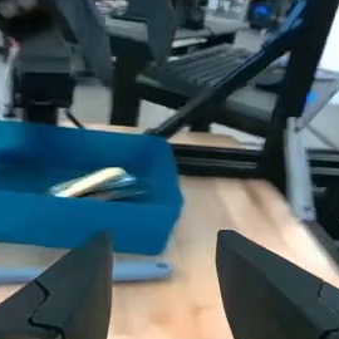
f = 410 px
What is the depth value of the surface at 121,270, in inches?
About 15.6 inches.
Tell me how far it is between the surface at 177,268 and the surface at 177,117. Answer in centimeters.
About 24.4 centimeters.
